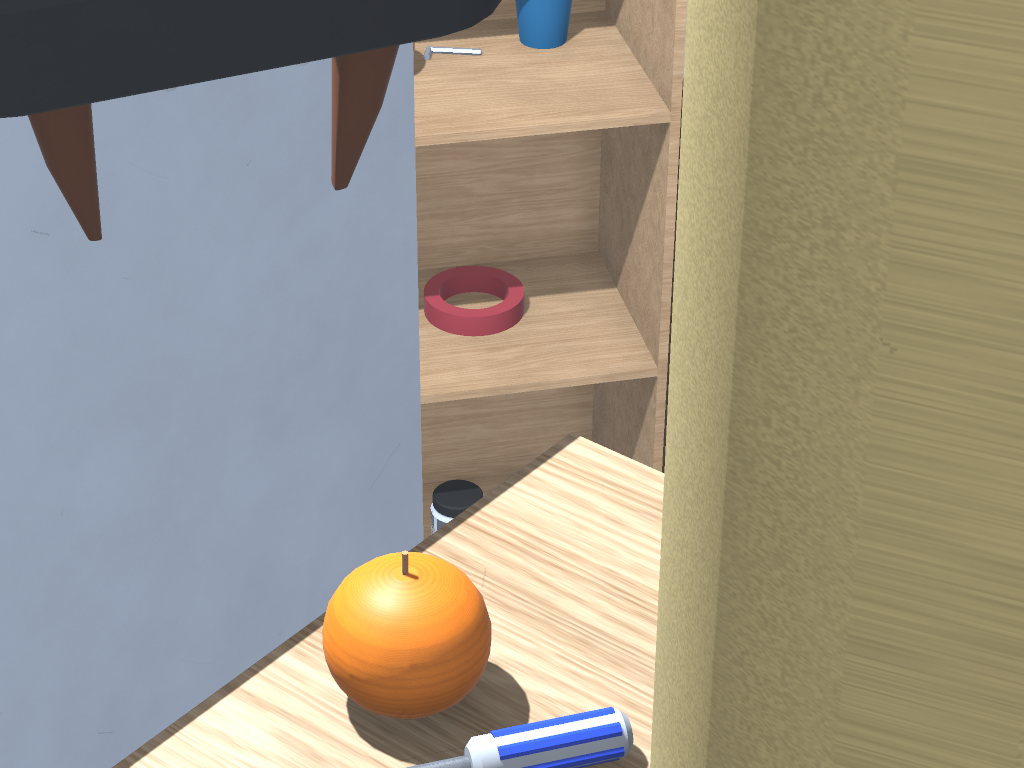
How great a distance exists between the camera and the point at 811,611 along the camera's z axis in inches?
8.57

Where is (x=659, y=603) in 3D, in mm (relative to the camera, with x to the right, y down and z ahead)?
(17, 25, 251)

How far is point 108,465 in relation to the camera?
928 mm

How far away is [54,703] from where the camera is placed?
954 mm

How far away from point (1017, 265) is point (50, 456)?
749 mm

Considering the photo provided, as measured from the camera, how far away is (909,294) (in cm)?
19.2

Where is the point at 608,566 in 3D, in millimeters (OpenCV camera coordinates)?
(42, 79, 936)

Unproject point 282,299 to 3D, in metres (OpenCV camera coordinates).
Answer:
(-0.104, -0.038, 0.983)

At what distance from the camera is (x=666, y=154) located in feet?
6.984

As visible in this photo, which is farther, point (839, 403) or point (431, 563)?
point (431, 563)

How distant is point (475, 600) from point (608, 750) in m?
0.077

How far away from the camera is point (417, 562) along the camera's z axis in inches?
33.06

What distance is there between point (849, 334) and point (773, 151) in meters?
0.018

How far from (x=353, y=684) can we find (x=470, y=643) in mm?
47

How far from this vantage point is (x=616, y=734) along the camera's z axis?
82.2 cm

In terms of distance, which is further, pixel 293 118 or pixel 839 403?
pixel 293 118

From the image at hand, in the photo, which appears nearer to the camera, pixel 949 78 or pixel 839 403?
pixel 949 78

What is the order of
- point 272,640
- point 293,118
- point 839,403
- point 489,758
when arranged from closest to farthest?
point 839,403, point 489,758, point 293,118, point 272,640

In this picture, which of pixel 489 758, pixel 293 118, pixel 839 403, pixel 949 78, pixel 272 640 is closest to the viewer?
pixel 949 78

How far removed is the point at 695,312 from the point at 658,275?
1.996m

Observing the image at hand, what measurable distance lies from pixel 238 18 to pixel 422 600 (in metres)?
0.350

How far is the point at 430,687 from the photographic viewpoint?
2.698ft

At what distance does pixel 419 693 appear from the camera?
823 mm
